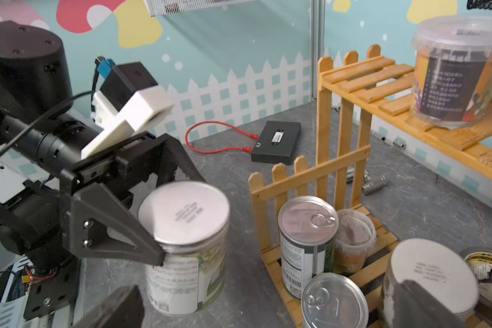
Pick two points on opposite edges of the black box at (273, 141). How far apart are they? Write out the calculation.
Actual span ≈ 10.3 cm
Opposite edges: (257, 140), (296, 144)
Span in pixels = √((296 - 257)² + (144 - 140)²) = 39 px
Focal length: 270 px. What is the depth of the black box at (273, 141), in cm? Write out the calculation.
Distance from the camera = focal length × actual span / span in pixels = 270 × 10.3 / 39 = 71.3 cm
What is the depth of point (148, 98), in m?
0.210
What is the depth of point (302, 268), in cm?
33.6
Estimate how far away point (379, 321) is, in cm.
35.2
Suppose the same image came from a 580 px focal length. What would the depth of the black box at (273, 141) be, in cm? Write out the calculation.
Distance from the camera = focal length × actual span / span in pixels = 580 × 10.3 / 39 = 153.2 cm
